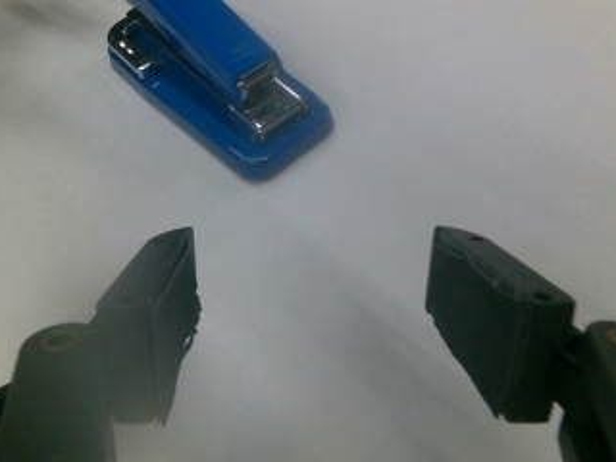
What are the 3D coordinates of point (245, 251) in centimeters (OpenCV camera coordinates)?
(-2.4, 0.8, 15.8)

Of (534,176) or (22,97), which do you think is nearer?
(534,176)

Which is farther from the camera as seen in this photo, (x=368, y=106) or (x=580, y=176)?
(x=368, y=106)

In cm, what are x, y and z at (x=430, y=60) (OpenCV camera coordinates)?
(5.9, -8.2, 20.6)

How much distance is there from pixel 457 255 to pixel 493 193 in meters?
0.090

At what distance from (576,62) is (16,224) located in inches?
10.23

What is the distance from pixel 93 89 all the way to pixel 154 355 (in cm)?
19.6

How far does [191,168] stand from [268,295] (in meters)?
0.071

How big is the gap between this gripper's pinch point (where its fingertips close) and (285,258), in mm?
44

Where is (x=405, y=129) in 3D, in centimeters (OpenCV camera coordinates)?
(4.2, -4.4, 18.4)

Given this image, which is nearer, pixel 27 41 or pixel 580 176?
pixel 580 176

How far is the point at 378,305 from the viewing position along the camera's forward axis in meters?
0.145

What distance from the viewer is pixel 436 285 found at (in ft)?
0.312

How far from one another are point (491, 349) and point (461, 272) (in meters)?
0.015

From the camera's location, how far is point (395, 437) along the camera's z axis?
0.406 feet

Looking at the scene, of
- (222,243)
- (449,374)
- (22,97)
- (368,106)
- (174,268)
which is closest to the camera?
(174,268)

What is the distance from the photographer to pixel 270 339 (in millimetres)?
140

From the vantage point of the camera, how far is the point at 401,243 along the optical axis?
15.6cm

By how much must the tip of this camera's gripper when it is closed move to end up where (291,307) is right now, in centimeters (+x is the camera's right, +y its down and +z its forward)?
(-0.6, 2.0, 3.3)

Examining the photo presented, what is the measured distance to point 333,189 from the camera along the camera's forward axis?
0.170 metres

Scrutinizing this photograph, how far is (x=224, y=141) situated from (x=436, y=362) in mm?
115

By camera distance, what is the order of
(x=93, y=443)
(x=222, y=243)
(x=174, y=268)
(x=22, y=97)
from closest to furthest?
(x=93, y=443)
(x=174, y=268)
(x=222, y=243)
(x=22, y=97)

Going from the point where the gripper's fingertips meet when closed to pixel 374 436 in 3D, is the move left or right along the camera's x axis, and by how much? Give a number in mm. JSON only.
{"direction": "right", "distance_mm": 20}

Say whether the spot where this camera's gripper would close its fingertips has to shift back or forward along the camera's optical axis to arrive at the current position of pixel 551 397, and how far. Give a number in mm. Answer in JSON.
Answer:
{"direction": "back", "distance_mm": 39}

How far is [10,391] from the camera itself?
0.173 ft

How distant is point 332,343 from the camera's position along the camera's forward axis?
139 mm

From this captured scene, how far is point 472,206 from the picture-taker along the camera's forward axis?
6.40 inches
